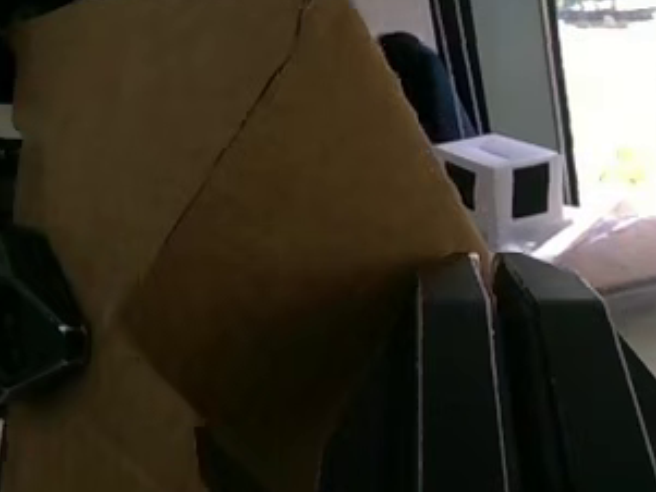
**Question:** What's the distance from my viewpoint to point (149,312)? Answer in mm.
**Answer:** 104 mm

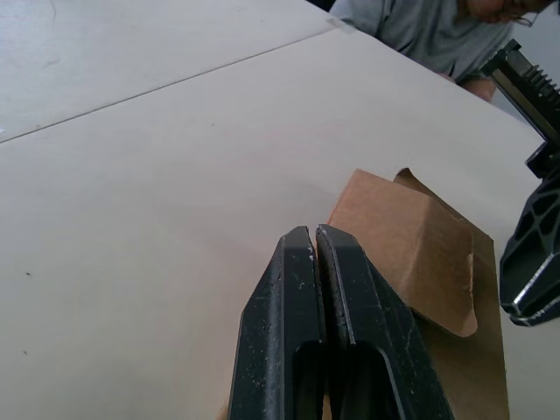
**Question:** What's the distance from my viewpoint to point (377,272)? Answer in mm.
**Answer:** 72 mm

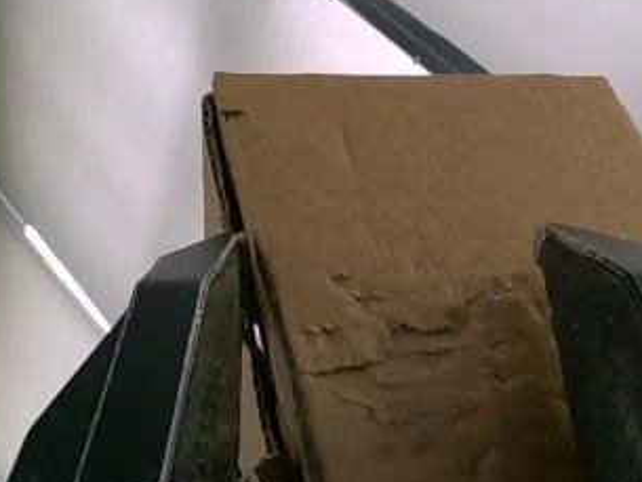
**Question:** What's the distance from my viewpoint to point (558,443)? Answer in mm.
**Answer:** 94 mm

